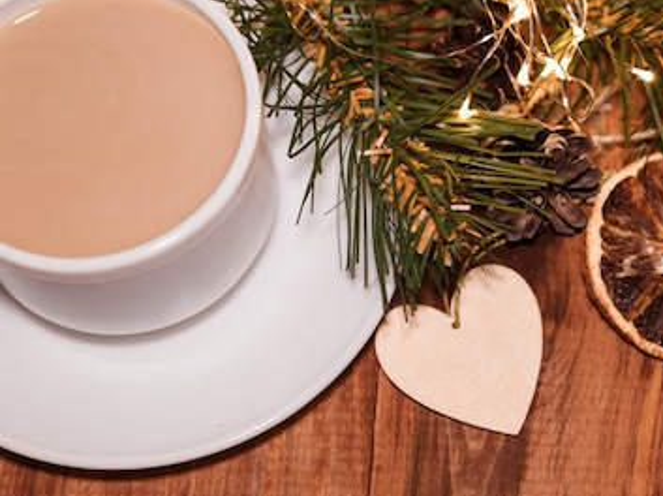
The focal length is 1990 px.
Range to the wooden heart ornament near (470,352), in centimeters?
It's about 56.3cm away.
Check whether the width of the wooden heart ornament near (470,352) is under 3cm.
No
